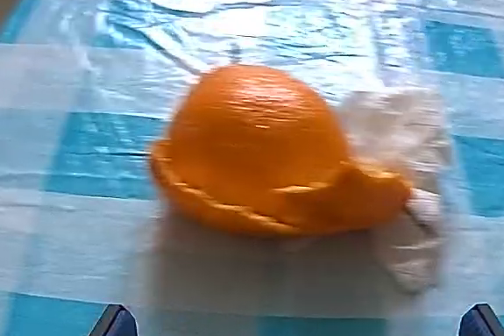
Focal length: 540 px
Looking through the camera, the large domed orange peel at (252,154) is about 9 inches away.
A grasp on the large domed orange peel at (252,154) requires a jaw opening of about 4 inches.
